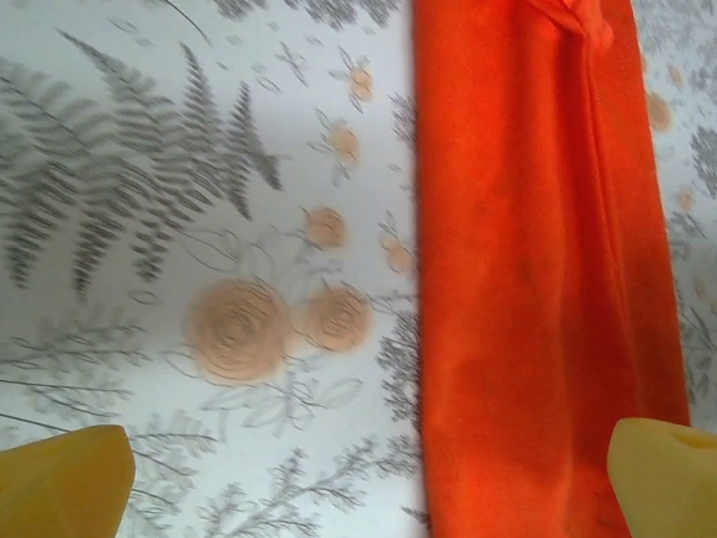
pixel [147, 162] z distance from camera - 18.4cm
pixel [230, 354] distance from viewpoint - 18.3cm
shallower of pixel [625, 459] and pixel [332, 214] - pixel [625, 459]
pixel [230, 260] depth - 19.0cm
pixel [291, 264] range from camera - 20.1cm
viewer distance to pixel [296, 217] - 20.6cm
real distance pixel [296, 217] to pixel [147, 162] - 6.2cm
